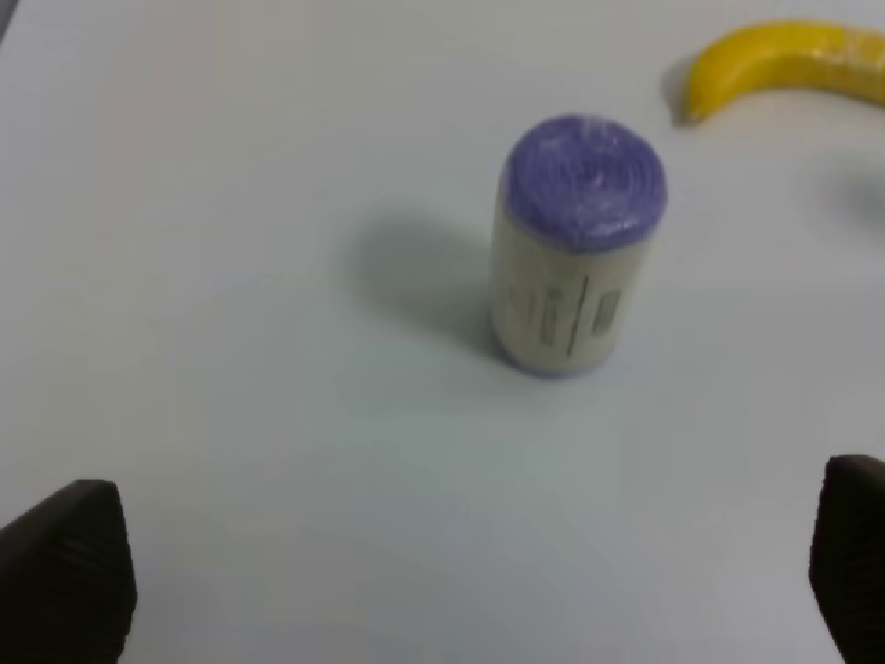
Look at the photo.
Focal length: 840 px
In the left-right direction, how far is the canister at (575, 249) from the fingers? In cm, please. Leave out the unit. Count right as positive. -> 4.4
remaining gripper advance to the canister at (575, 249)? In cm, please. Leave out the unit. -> 18.4
